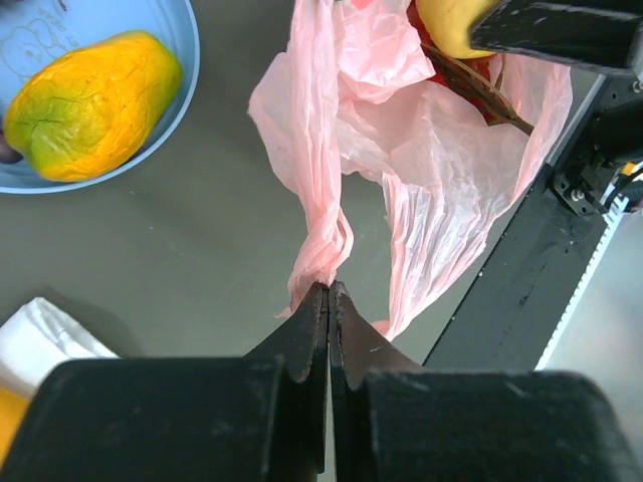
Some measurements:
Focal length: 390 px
Any idea how far pixel (477,206) is from pixel (516,26)?
(1) 45 millimetres (2) 91 millimetres (3) 64 millimetres
(2)
Checking: how far is pixel (477,206) from my camera right now?
(1) 380 millimetres (2) 197 millimetres
(2)
How much distance separates the camera from pixel (509,17)?
(1) 271 millimetres (2) 192 millimetres
(2)
